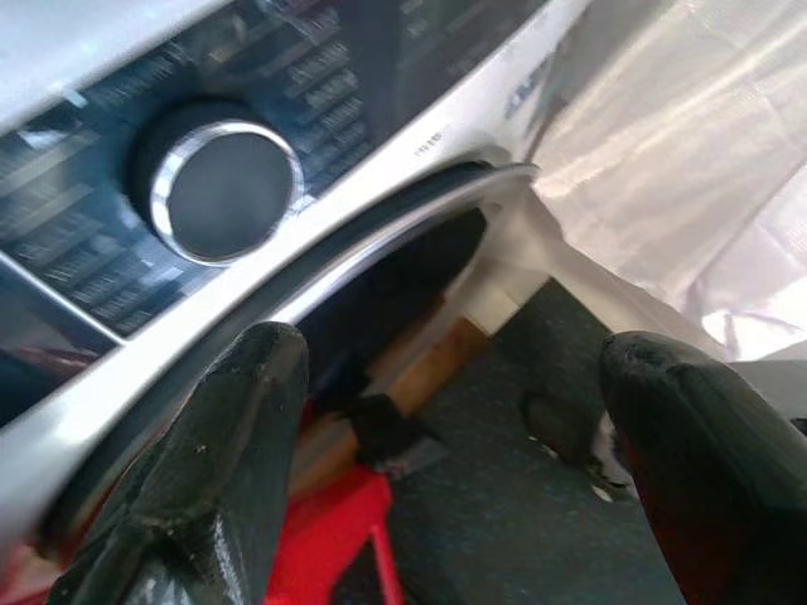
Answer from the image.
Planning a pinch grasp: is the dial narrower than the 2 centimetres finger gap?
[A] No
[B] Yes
A
